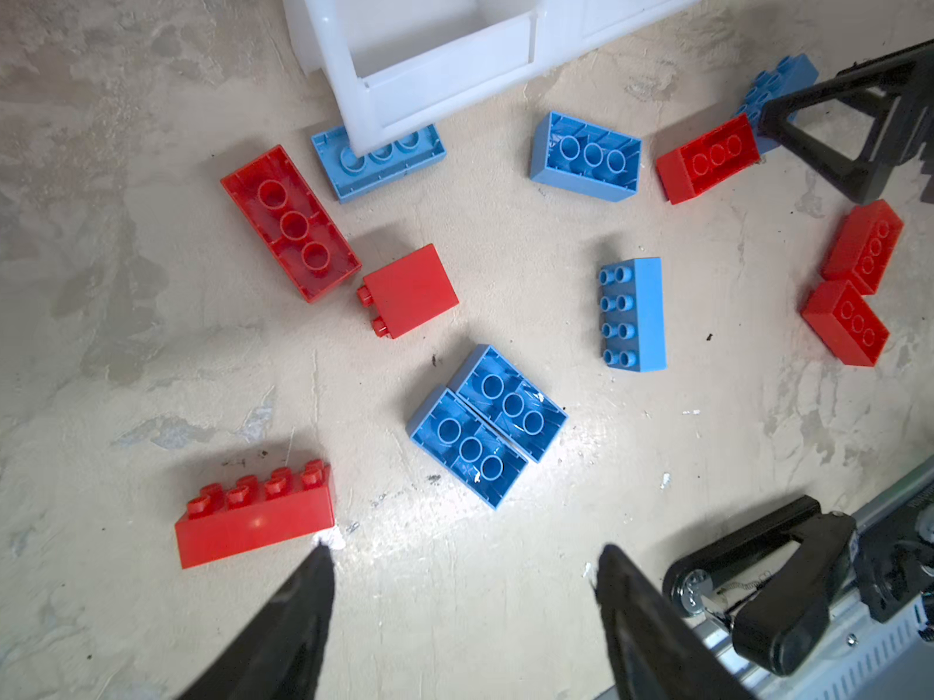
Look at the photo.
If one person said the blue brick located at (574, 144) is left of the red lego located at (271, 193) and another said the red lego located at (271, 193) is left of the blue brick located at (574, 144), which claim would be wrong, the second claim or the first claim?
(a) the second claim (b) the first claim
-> (b)
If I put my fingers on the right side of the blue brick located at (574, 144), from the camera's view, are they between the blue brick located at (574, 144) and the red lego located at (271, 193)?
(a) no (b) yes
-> (a)
